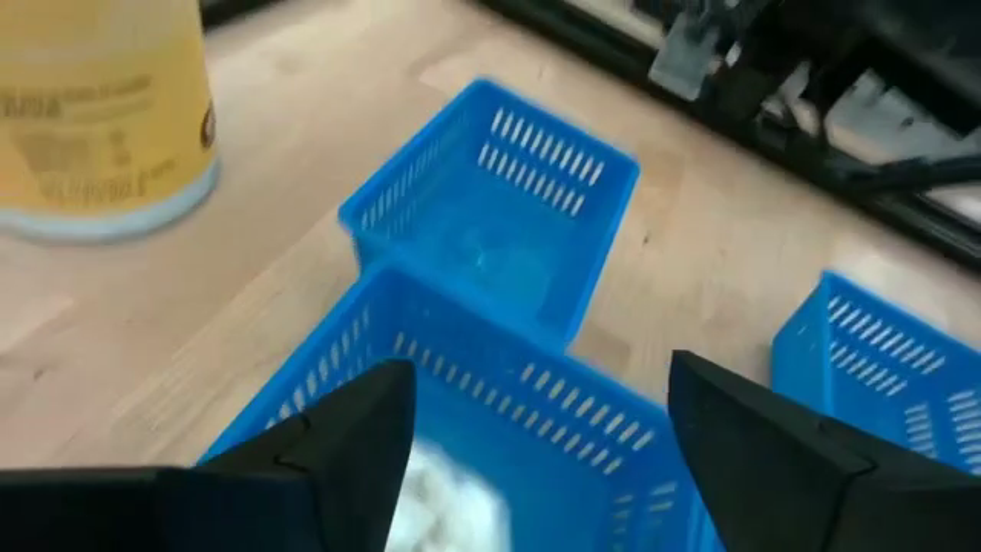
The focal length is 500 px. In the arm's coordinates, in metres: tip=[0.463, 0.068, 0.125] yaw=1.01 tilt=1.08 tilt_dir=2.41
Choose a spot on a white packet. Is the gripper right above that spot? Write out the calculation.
White packet: pixel (437, 491)
Where the gripper would land: (427, 515)
Offset right in the picture ≈ 0.004 m
Offset up in the picture ≈ 0.009 m
Picture right, in the arm's axes = (cos(yaw), sin(yaw)) = (cos(1.01), sin(1.01)) = (0.532, 0.847)
Picture up, in the arm's axes = (-sin(yaw), cos(yaw)) = (-0.847, 0.532)
Move = offset right * picture right + offset up * picture up = 0.004 * (0.532, 0.847) + 0.009 * (-0.847, 0.532) = (-0.005, 0.008) m
Target = tip + move = (0.463, 0.068) + (-0.005, 0.008) = (0.458, 0.076) m
Distance to move = sqrt((-0.005)^2 + 0.008^2) = 0.009 m
Lined up (within 0.02 m)? 0.009 < 0.02, so yes
